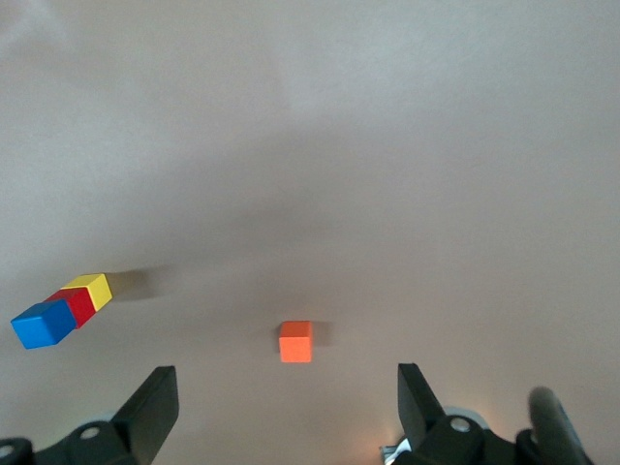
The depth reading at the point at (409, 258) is 60.3 centimetres.
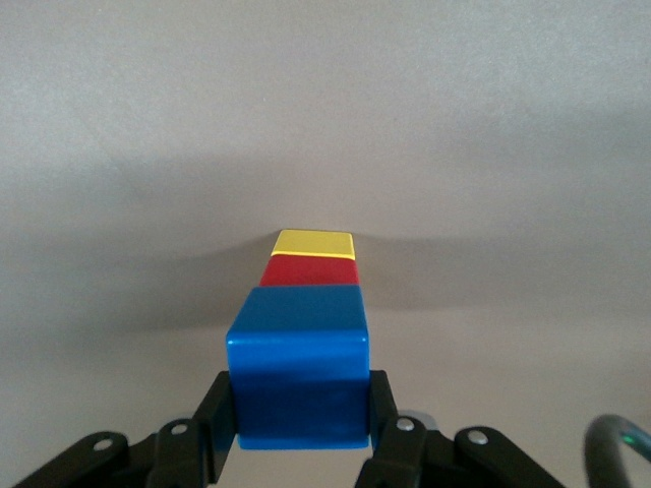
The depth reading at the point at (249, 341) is 13.6 centimetres.
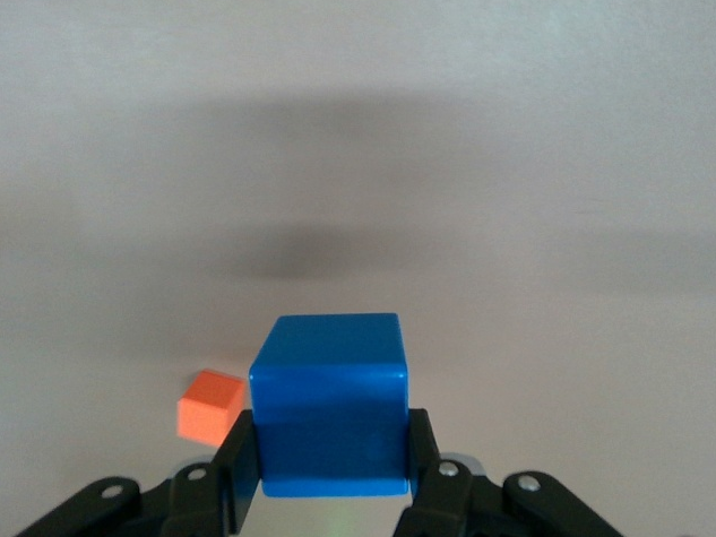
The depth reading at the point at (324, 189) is 36.6 centimetres.
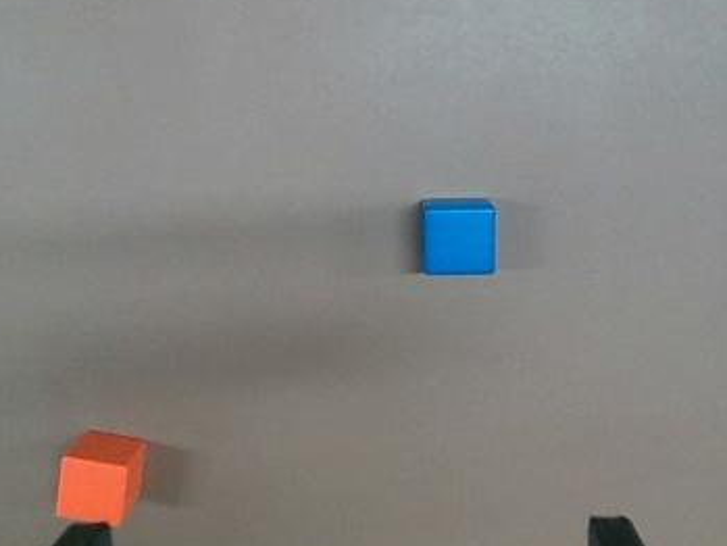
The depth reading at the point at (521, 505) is 65.4 centimetres.
